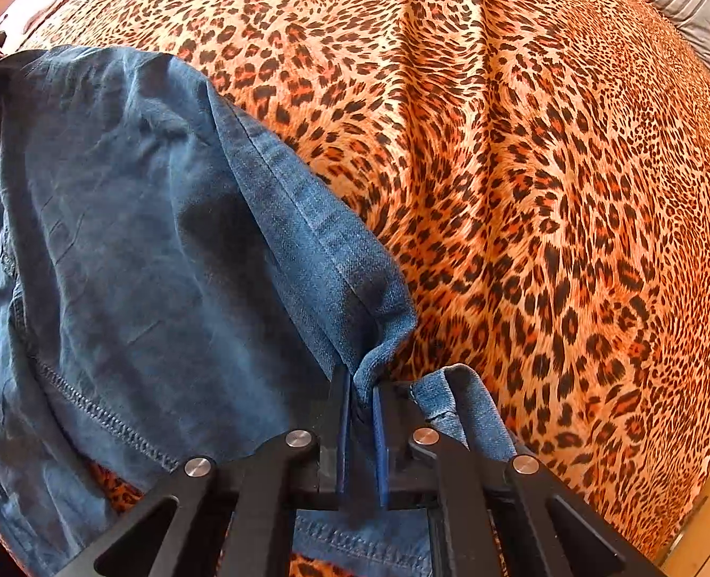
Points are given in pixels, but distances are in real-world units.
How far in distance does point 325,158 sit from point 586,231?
0.780 feet

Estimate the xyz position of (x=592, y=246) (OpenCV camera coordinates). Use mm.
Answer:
(217, -38, 241)

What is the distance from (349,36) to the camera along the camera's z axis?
254 mm

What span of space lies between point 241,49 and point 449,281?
29.7 centimetres

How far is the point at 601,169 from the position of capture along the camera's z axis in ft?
0.824

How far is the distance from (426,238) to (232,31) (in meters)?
0.300

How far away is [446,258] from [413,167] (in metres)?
0.073

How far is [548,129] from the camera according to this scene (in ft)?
0.816

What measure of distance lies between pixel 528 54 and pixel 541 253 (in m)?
0.239

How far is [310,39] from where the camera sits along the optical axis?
25.4cm

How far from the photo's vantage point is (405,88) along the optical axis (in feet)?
0.778

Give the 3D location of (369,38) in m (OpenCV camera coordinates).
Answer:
(0.014, -0.245, 0.253)

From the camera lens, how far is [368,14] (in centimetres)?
25.7

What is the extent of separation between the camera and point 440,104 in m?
0.245

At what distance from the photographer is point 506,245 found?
23.8cm

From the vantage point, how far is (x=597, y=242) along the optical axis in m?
0.242

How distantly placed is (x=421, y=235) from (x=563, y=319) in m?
0.140

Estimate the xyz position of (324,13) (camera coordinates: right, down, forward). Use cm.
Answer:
(-3.2, -29.4, 25.8)
